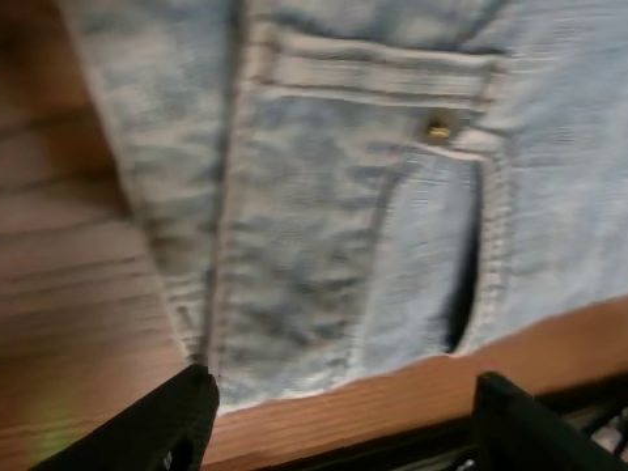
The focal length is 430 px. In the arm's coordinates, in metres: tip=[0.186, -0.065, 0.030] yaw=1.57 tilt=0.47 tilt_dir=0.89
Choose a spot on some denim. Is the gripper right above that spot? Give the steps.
Denim: pixel (322, 220)
Where the gripper would land: (287, 251)
Gap right in the image ≈ 0.011 m
Gap up in the image ≈ 0.009 m
Image right, in the arm's axes = (cos(yaw), sin(yaw)) = (cos(1.57), sin(1.57)) = (0.001, 1.000)
Image up, in the arm's axes = (-sin(yaw), cos(yaw)) = (-1.000, 0.001)
Move = gap right × image right + gap up × image up = 0.011 × (0.001, 1.000) + 0.009 × (-1.000, 0.001) = (-0.009, 0.011) m
New position = tip + move = (0.186, -0.065) + (-0.009, 0.011) = (0.177, -0.054) m
Distance to move = √((-0.009)² + 0.011²) = 0.014 m
Lined up (within 0.02 m)? 0.014 < 0.02, so yes
